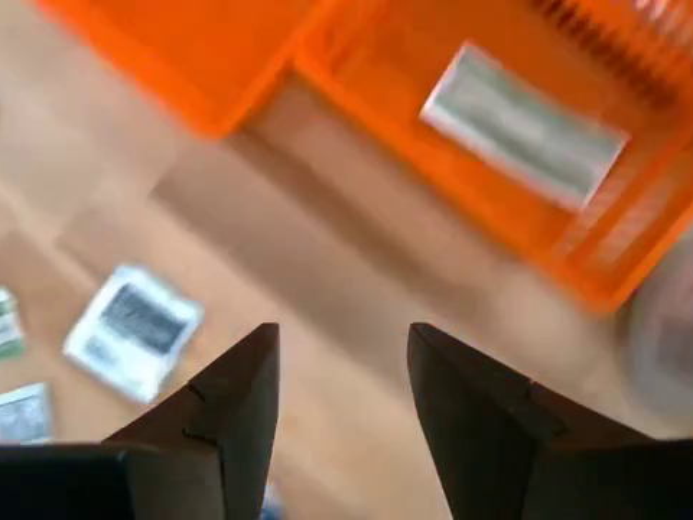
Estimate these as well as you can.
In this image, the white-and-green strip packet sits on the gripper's right.
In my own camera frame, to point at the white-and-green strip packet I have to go up.
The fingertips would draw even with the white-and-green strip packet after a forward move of 4.9 inches.
